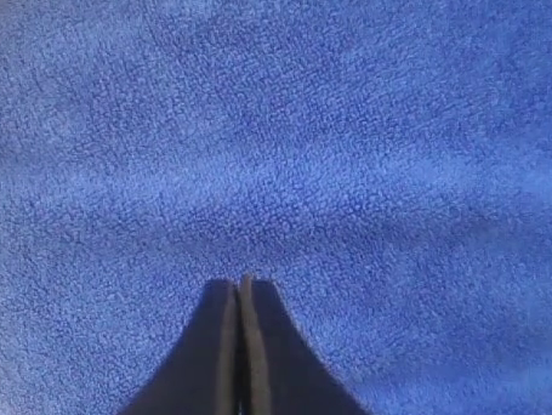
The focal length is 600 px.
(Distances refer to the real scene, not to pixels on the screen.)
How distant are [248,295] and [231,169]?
0.201 feet

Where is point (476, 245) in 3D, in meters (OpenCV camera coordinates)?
(0.055, 0.010, 0.173)

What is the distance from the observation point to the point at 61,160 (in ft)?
0.53

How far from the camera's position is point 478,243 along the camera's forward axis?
6.78 inches

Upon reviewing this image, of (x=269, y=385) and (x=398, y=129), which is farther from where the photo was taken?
(x=398, y=129)

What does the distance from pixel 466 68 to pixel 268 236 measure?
0.07 metres

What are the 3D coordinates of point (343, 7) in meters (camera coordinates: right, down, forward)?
(0.018, -0.054, 0.159)

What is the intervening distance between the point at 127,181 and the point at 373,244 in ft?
0.23

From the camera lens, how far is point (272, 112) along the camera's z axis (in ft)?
0.54

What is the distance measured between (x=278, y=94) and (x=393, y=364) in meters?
0.08

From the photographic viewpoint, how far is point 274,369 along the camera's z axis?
0.09 metres

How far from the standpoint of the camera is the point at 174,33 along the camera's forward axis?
157 millimetres

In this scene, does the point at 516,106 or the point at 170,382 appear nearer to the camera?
the point at 170,382

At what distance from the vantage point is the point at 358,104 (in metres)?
0.17

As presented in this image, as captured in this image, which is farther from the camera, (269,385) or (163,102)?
(163,102)

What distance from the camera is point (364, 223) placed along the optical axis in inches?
6.60

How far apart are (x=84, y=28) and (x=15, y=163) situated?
0.04 m

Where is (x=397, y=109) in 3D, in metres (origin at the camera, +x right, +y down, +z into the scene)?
(0.033, -0.027, 0.165)

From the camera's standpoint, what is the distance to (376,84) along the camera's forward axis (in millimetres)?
164

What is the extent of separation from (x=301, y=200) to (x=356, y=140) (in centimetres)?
2.2

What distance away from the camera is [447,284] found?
0.574ft
